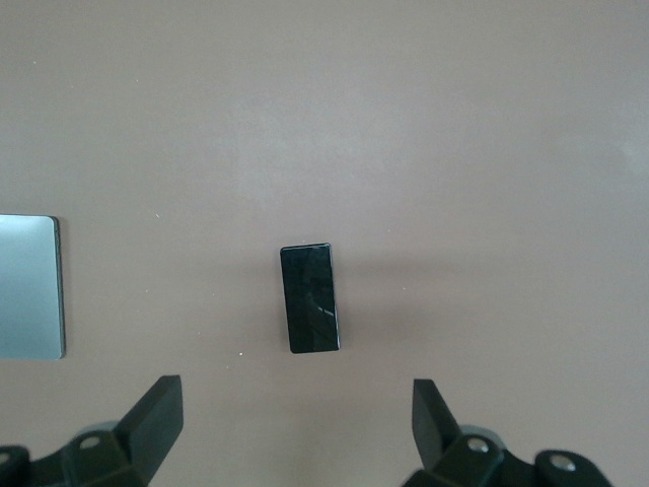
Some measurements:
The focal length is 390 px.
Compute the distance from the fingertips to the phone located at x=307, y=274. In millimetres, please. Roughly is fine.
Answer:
397 millimetres
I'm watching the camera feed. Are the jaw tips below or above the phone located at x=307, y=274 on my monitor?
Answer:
below
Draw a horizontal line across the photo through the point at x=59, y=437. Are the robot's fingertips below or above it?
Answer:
above
